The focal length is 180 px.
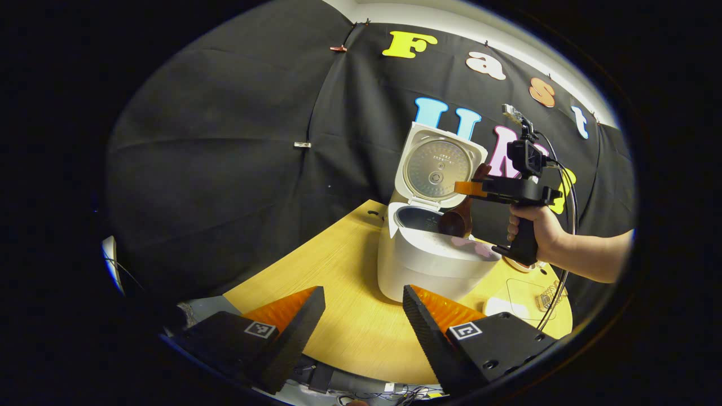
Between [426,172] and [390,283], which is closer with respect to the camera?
[390,283]

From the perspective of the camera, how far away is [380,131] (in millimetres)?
833

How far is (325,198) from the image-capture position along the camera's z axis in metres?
1.030

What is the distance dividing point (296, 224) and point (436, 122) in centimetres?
101.2

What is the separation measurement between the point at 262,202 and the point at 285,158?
26.2 cm

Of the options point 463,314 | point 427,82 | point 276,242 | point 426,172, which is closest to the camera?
point 463,314

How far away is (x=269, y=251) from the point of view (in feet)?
2.988

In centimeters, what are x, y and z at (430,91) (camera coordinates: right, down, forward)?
(34.5, -64.7, 67.0)

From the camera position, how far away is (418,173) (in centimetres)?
49.3

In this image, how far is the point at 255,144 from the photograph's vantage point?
604mm

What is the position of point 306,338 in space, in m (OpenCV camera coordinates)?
(-0.037, 0.102, 0.087)

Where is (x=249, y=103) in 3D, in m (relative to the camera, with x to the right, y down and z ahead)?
(-0.421, -0.442, 0.473)

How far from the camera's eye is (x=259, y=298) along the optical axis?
0.259 metres

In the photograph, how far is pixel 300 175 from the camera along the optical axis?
0.938 metres

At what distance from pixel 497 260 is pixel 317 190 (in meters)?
0.924

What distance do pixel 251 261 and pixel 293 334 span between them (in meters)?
0.952

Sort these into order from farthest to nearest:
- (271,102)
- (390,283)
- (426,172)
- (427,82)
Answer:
(427,82) > (271,102) > (426,172) > (390,283)

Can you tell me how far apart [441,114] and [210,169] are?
1.020 metres

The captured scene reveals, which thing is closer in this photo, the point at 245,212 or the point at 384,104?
the point at 245,212

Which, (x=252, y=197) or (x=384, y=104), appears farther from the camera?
(x=384, y=104)

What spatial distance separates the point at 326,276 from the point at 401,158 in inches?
15.32

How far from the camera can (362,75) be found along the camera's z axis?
0.721m

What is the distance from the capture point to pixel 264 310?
0.091 meters
